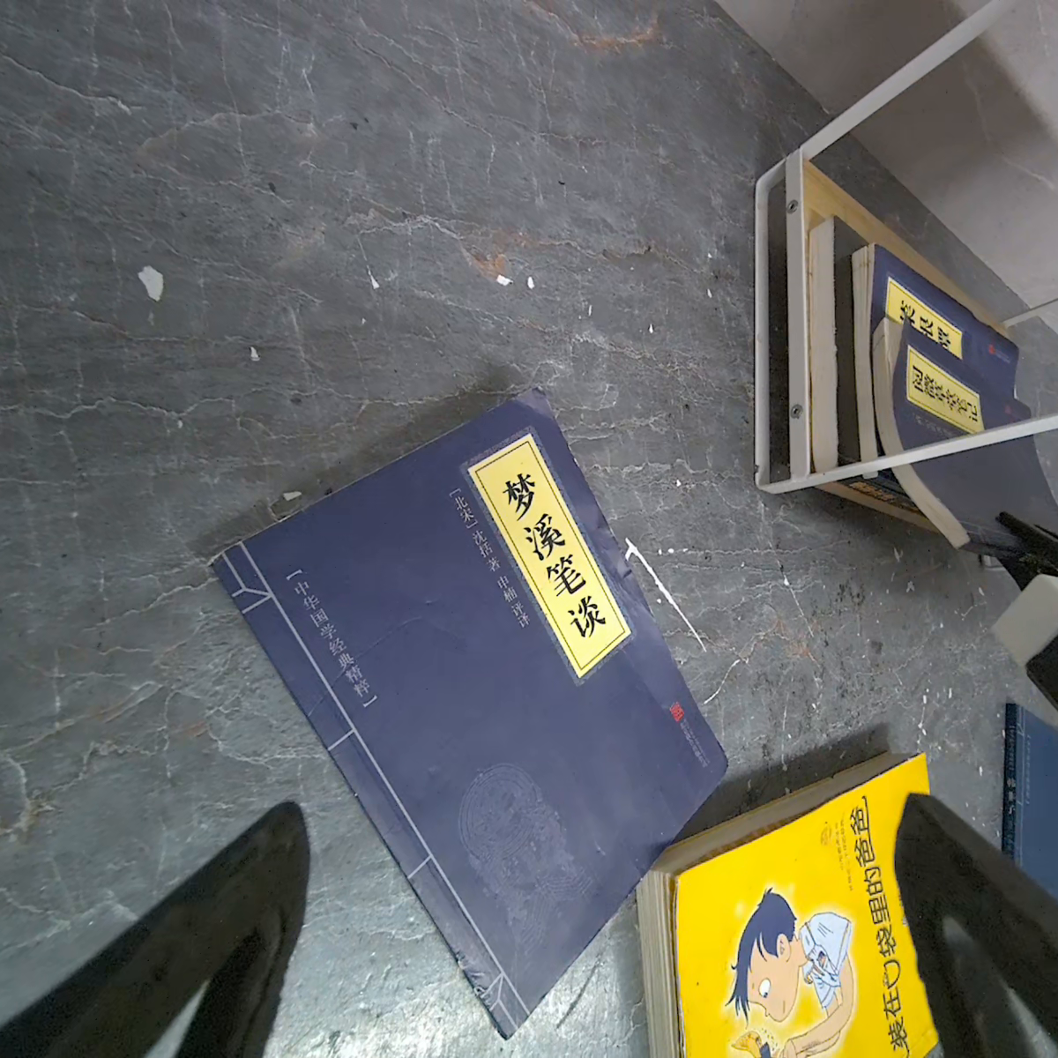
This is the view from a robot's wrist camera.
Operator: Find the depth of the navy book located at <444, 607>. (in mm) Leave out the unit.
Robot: 221
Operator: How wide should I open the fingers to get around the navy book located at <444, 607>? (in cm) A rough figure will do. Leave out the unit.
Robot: 13
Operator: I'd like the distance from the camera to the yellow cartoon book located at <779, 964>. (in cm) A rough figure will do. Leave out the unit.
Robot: 28
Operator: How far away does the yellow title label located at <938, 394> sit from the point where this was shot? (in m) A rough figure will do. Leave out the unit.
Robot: 0.35
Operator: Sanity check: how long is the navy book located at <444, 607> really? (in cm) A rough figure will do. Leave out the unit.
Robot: 19
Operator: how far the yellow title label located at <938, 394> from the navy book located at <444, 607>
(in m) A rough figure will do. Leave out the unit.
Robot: 0.30
